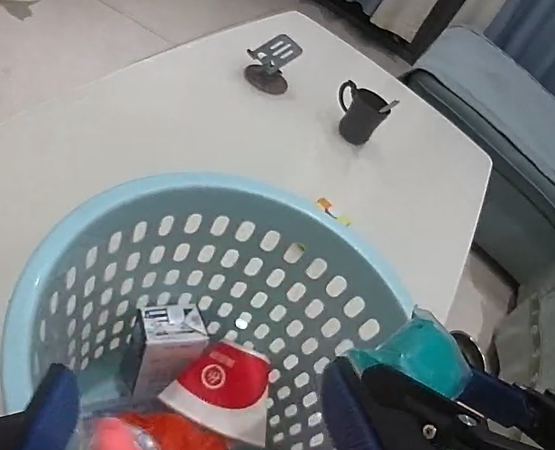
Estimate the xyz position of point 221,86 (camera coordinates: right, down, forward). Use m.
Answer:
(-0.099, -0.257, 0.875)

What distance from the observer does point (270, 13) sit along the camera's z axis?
2.225 meters

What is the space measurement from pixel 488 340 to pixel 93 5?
183.2 centimetres

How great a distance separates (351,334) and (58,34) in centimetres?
154.1

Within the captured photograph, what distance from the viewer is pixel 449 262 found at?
33.72 inches

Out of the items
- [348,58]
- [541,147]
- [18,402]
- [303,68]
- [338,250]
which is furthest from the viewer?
[541,147]

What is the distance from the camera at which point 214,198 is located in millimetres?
333

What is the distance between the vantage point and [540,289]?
4.397ft

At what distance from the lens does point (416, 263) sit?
804 mm

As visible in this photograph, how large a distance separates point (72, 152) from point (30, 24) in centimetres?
115.3

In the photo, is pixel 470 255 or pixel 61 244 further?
pixel 470 255

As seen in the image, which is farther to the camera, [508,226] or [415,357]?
[508,226]

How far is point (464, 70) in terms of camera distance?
1.516 m

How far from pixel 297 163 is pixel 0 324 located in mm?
543

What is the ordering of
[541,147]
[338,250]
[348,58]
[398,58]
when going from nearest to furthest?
[338,250]
[348,58]
[541,147]
[398,58]

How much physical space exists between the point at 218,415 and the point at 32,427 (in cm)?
30.4

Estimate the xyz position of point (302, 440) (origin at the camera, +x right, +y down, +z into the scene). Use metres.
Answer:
(0.026, 0.184, 0.390)

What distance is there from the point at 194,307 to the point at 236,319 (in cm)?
4.0

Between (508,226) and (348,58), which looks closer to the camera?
(348,58)

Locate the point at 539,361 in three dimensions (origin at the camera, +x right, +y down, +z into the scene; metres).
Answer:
(0.700, 0.339, 1.112)

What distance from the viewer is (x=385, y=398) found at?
6.62 inches

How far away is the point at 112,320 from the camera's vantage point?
14.80 inches

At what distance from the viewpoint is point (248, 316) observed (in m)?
0.417
